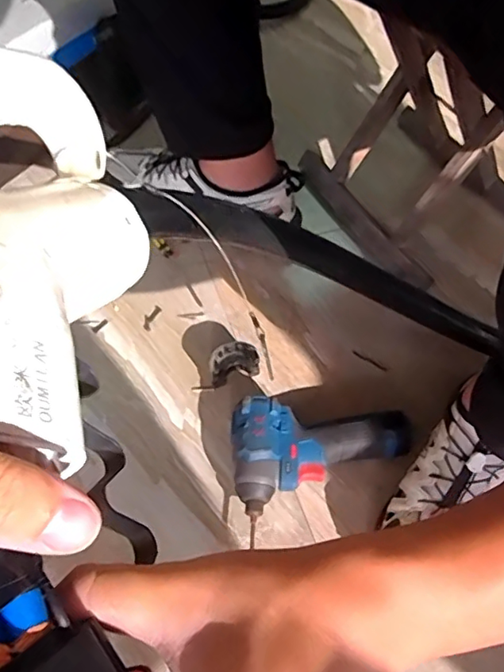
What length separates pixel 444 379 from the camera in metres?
0.65

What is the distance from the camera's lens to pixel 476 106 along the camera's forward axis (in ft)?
2.17

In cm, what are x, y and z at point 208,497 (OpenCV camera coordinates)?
(-4.7, 17.5, 57.5)

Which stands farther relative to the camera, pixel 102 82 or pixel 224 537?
pixel 102 82

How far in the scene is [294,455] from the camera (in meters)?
0.55

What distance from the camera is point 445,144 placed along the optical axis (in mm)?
876

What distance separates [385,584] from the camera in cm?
18.1

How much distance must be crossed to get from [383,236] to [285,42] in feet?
1.68

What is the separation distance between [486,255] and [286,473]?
0.48 m

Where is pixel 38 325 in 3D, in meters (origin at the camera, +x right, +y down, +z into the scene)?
(-0.074, -0.002, 0.200)

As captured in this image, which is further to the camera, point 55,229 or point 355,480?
point 355,480

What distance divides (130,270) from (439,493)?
360 millimetres

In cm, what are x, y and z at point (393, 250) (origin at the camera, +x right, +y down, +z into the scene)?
(18.8, -10.8, 74.0)

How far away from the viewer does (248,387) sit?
0.65 m

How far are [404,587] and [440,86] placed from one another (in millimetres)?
729

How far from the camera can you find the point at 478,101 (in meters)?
0.66

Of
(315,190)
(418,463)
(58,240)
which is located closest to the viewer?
(58,240)

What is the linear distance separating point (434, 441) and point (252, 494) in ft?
0.63

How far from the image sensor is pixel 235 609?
0.540ft

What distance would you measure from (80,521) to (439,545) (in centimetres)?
13.0

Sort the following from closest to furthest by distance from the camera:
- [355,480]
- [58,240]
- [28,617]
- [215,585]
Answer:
1. [28,617]
2. [215,585]
3. [58,240]
4. [355,480]

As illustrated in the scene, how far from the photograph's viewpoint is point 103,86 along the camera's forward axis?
88.8 cm

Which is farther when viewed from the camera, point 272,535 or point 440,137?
point 440,137
